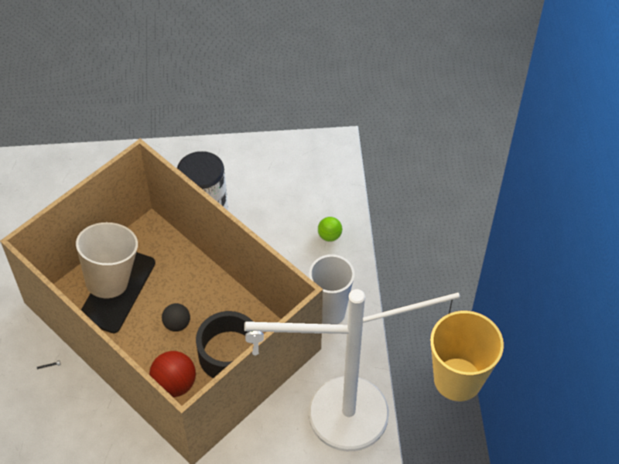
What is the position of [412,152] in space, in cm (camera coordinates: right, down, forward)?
(26.1, -20.0, 290.2)

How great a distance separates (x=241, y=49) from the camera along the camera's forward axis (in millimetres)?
3102

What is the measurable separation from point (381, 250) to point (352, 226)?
35.52 inches

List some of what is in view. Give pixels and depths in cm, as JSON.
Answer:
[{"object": "cup", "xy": [464, 353], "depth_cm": 149.9}]

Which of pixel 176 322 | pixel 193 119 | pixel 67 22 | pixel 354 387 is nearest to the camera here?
pixel 354 387

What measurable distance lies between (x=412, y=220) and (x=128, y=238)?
1177 mm

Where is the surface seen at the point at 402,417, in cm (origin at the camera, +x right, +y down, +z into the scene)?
(20.2, 40.1, 248.8)

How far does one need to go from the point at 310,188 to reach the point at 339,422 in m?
0.427

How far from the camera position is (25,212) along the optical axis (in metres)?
1.852

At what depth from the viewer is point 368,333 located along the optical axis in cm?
172.7

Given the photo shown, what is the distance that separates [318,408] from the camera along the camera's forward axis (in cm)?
164.2

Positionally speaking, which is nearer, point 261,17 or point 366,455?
point 366,455

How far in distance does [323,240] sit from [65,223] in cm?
40.1

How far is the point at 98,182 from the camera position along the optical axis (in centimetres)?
169.8

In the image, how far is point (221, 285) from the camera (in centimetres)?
177.1

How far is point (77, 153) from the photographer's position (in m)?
1.921

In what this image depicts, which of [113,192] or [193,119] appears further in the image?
[193,119]

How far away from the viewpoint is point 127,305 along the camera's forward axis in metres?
1.741
